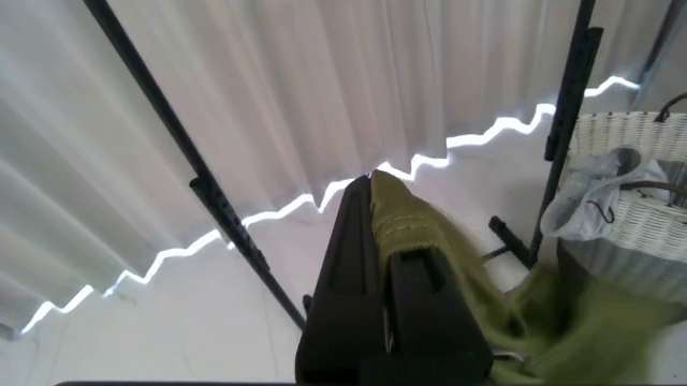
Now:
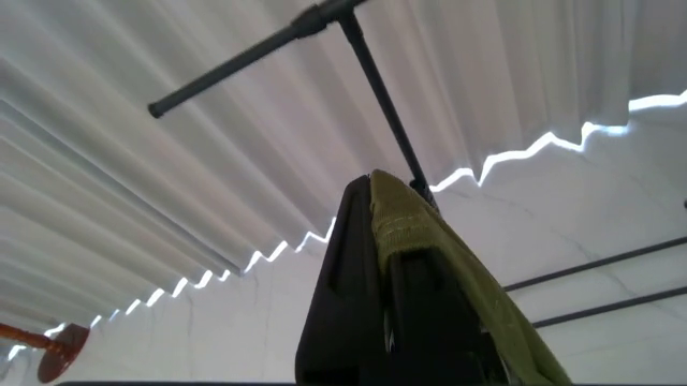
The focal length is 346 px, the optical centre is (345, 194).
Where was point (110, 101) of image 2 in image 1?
out of view
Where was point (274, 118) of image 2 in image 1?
[63, 119]
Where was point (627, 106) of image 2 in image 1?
[445, 142]
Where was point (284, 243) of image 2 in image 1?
[89, 288]
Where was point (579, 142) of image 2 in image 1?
[409, 172]
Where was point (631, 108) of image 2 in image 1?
[449, 145]
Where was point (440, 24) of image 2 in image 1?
[269, 34]
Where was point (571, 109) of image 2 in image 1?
[400, 140]
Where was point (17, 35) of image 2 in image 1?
out of view
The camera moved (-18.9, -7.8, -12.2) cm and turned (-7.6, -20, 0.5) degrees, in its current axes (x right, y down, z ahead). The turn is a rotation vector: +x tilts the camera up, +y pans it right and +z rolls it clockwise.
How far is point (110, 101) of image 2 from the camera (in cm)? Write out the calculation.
In image 1: out of view, so can't triangulate
Estimated depth ≈ 121.4 cm
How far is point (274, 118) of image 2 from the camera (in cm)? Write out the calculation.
In image 1: (63, 119)
Lens distortion: too large to triangulate
Estimated depth ≈ 134.8 cm
